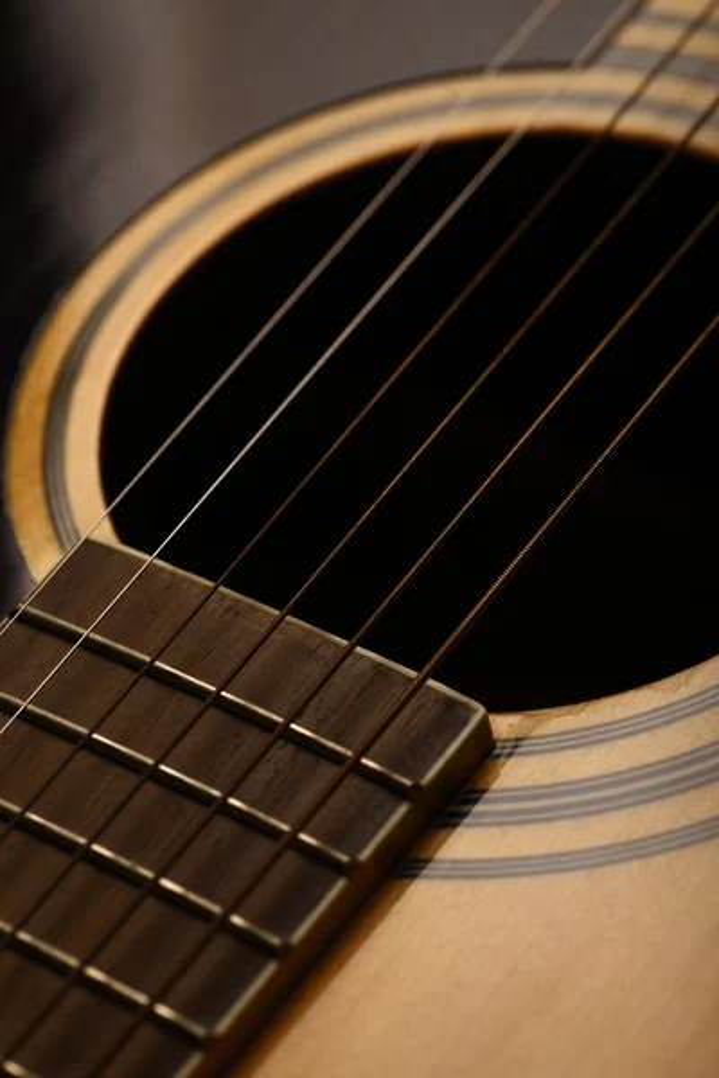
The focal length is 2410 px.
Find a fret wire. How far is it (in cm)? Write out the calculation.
Position in the image: (195, 690)
Edge pixels: (22, 618), (410, 780)
Span in the image = √((410 − 22)² + (780 − 618)²) = 420 px
Actual span ≈ 5.3 cm
Distance from the camera = focal length × actual span ÷ span in the image = 2410 × 5.3 ÷ 420 = 30.4 cm
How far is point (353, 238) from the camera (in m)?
0.38
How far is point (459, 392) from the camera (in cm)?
40.2
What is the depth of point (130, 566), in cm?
32.3
